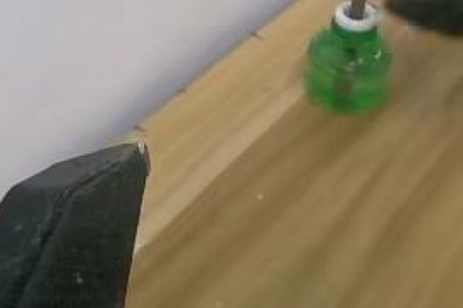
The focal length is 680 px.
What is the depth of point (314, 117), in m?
0.355
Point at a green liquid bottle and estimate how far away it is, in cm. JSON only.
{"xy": [347, 55], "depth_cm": 34.6}
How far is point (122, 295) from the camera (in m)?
0.091
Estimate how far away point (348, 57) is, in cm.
34.6
